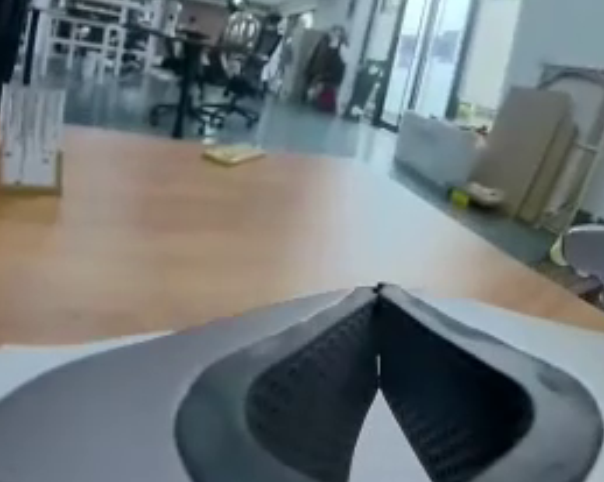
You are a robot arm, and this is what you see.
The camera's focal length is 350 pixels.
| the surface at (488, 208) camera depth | 240 cm. |
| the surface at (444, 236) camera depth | 62 cm. |
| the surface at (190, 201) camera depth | 56 cm. |
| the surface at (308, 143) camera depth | 316 cm. |
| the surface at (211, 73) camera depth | 264 cm. |
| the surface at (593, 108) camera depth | 178 cm. |
